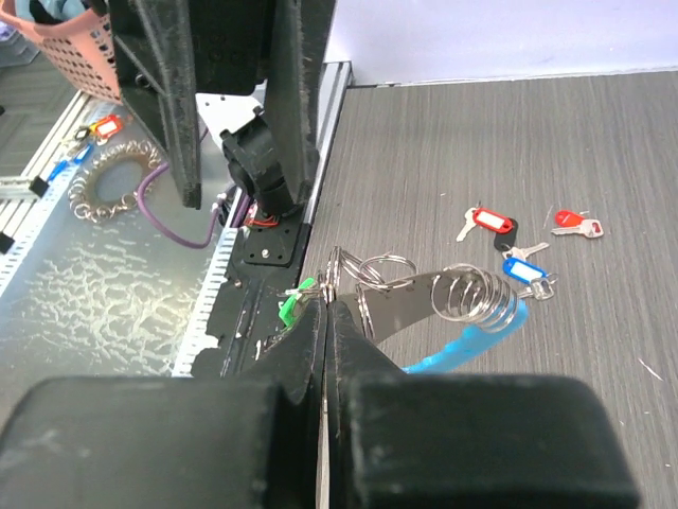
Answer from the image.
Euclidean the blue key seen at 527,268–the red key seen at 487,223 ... 7.4 cm
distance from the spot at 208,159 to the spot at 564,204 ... 52.4 cm
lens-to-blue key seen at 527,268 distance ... 46.5 cm
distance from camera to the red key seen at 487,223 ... 50.5 cm
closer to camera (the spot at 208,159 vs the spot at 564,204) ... The spot at 564,204
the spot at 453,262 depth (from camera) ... 49.4 cm
